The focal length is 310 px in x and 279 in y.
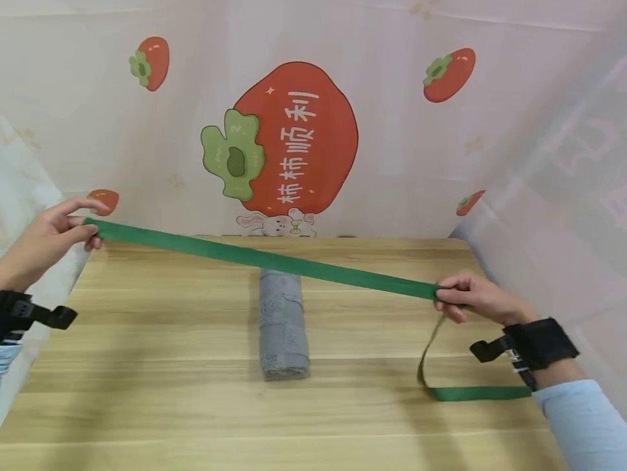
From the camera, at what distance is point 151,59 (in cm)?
42.6

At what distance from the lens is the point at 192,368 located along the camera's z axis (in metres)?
0.582

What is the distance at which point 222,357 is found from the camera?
60.1cm

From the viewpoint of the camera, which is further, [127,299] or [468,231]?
[468,231]

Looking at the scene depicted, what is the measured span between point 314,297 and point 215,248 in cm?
37.3

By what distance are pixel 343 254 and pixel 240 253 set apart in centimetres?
46.9

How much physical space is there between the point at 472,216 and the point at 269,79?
62.6cm

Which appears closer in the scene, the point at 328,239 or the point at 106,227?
the point at 106,227

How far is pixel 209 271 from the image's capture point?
738 millimetres

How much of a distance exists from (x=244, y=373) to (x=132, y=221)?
0.457 meters

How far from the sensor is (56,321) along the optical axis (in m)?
0.346

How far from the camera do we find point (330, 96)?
0.535m

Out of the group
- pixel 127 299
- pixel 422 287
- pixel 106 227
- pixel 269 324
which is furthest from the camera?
pixel 127 299

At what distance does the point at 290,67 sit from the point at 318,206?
0.350 metres

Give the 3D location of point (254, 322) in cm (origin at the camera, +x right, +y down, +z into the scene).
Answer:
(-12.9, 21.0, 65.6)

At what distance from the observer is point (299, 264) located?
41.6 cm

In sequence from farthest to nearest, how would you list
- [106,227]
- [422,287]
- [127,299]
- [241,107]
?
[127,299], [241,107], [422,287], [106,227]

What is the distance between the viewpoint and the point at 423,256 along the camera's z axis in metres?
0.865

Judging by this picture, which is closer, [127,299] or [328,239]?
[127,299]

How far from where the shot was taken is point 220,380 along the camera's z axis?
573 millimetres

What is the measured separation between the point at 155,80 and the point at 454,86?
48.5cm

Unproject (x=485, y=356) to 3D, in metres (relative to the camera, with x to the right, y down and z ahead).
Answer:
(0.244, 0.192, 0.461)

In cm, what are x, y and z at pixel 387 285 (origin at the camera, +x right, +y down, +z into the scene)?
(10.3, 7.9, 44.2)
